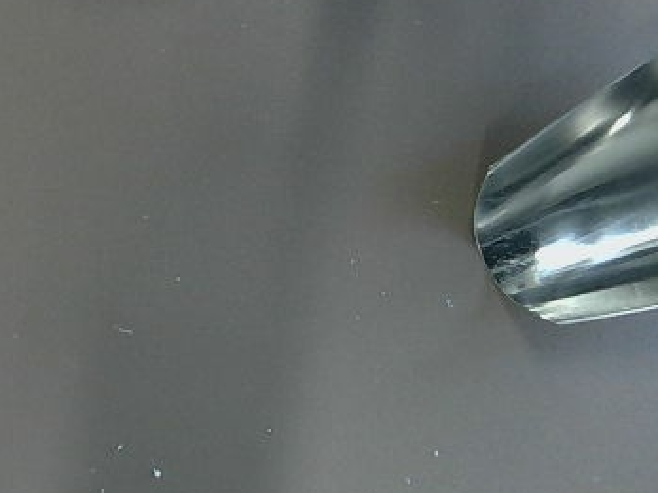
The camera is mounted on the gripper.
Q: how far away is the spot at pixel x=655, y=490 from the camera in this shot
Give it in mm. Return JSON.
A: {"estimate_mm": 366}
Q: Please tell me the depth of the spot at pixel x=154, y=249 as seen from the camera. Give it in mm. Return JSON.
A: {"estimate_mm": 374}
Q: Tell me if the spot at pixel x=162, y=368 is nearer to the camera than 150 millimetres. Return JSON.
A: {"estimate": false}
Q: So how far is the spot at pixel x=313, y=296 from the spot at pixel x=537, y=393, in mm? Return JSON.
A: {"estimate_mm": 101}
